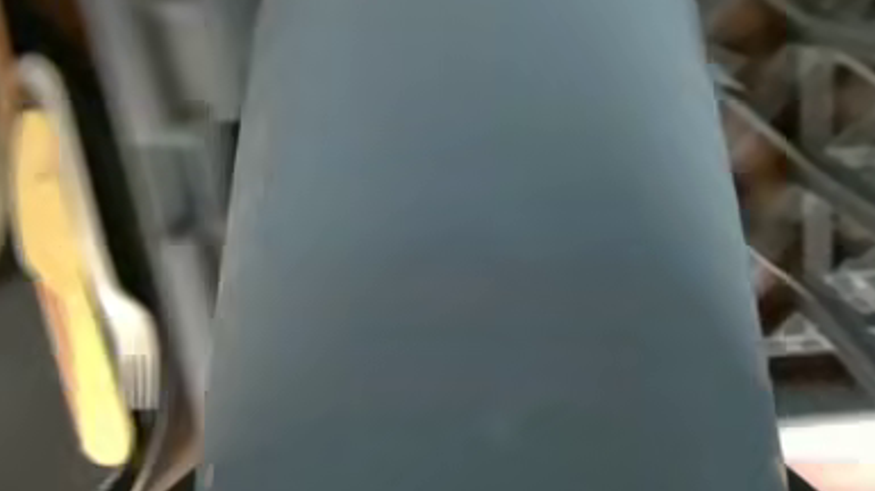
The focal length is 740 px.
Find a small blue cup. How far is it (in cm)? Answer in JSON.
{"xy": [485, 219], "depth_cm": 6.8}
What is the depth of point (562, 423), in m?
0.06
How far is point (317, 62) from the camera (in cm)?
8.0
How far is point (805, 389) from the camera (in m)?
0.30
